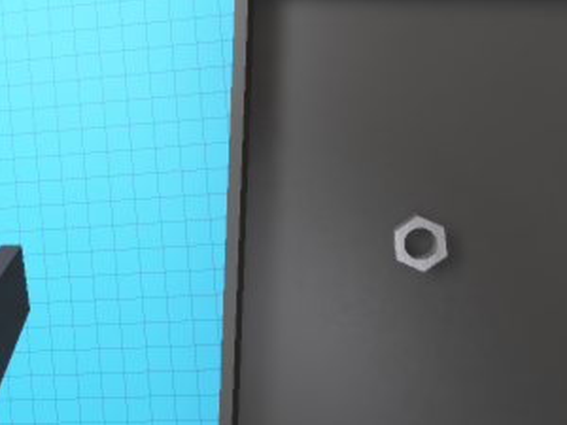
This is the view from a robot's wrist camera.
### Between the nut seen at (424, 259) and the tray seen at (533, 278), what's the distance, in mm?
The nut seen at (424, 259) and the tray seen at (533, 278) are 46 mm apart.

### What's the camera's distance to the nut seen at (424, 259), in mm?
Measured from the camera, the nut seen at (424, 259) is 300 mm away.

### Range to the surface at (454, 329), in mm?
The surface at (454, 329) sits 312 mm from the camera.

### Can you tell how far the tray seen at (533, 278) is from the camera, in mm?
In this image, the depth of the tray seen at (533, 278) is roughly 308 mm.

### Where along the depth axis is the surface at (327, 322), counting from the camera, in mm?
Along the camera's viewing axis, the surface at (327, 322) is 315 mm out.

